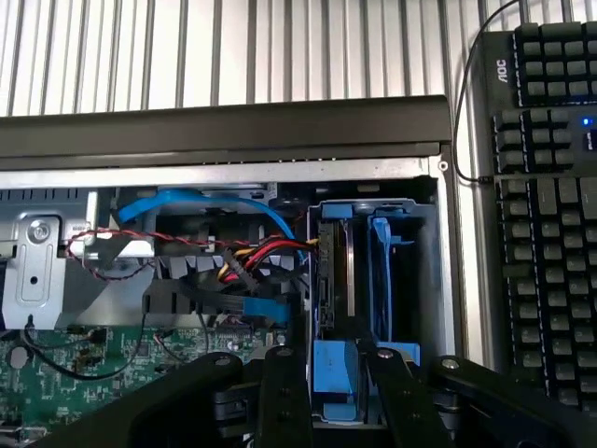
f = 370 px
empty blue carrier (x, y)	(382, 271)
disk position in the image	(335, 271)
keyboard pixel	(550, 186)
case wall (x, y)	(224, 131)
